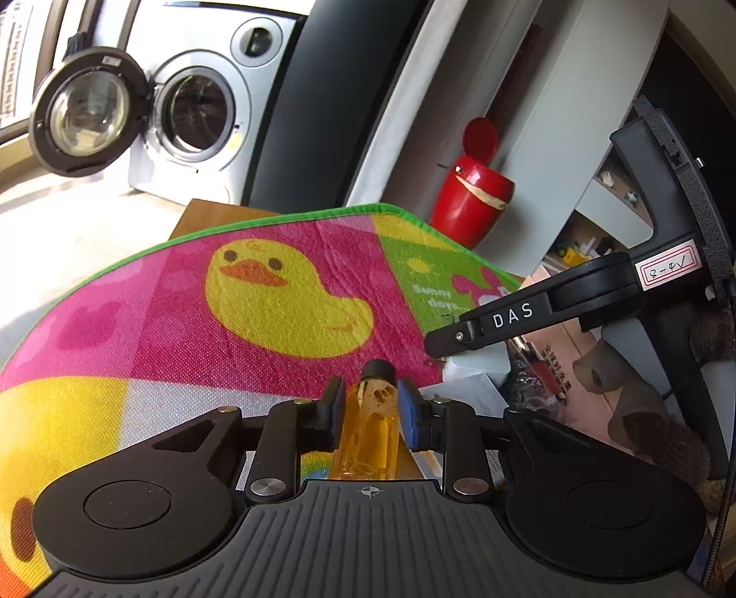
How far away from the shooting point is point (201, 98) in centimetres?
103.0

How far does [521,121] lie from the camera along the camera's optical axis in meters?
1.347

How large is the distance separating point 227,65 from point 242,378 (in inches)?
46.86

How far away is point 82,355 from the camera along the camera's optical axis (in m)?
0.137

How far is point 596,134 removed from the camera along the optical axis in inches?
49.03

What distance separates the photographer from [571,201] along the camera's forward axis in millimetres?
1469

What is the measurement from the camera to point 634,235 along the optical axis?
152.5cm

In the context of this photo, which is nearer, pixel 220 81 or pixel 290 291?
pixel 290 291

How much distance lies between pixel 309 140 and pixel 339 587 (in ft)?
3.923

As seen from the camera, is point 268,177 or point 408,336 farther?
point 268,177

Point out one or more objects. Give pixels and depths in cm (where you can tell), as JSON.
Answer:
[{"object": "orange see-through bottle", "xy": [370, 423]}, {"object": "white carton", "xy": [479, 391]}, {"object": "colourful duck mat", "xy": [285, 295], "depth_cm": 23.5}]

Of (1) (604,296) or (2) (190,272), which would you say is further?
(2) (190,272)

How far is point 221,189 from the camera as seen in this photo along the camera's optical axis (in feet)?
3.845

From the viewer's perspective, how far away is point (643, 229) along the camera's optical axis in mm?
1493

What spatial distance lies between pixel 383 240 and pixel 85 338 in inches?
11.32

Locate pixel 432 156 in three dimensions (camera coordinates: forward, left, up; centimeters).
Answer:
(127.9, -25.5, 58.7)

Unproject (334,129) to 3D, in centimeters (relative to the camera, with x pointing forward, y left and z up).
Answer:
(103.0, 11.3, 57.3)

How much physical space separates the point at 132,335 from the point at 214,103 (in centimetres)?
124.8
